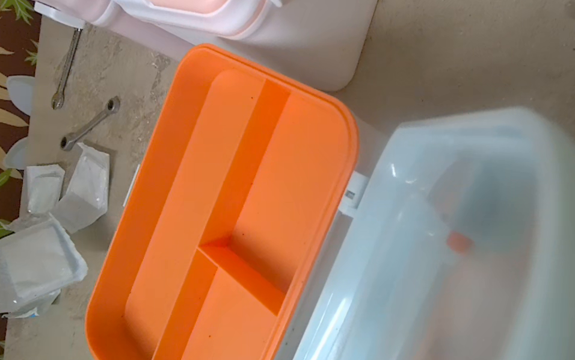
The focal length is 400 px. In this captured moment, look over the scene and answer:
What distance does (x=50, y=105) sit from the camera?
0.71 metres

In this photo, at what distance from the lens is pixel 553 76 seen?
0.841 feet

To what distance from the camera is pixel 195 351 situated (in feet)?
0.91

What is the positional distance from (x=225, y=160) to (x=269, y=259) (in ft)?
0.23

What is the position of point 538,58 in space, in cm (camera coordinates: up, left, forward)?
(7.9, -17.6, 26.4)

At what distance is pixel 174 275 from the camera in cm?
29.5

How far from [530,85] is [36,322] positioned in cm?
69.7

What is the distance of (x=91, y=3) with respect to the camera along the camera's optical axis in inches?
14.00

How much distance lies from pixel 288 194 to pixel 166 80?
1.109ft

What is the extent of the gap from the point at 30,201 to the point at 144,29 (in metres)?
0.43

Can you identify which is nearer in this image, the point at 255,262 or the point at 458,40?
the point at 255,262

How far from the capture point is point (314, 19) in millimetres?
290

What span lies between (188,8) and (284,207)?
5.07 inches

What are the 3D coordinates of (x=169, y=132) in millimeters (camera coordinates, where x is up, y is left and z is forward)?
(31, 81, 297)

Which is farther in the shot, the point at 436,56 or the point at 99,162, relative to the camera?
the point at 99,162

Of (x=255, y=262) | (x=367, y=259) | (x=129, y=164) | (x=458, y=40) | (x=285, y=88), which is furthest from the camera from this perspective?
(x=129, y=164)

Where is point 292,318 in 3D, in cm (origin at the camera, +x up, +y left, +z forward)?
(-6.3, -0.3, 20.2)

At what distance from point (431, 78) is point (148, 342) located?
0.917ft

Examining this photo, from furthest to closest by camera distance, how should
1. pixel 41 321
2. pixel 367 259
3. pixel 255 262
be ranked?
pixel 41 321
pixel 255 262
pixel 367 259

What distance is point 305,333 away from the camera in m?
0.20

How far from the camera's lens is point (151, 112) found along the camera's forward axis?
0.54 meters

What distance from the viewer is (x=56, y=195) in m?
0.65
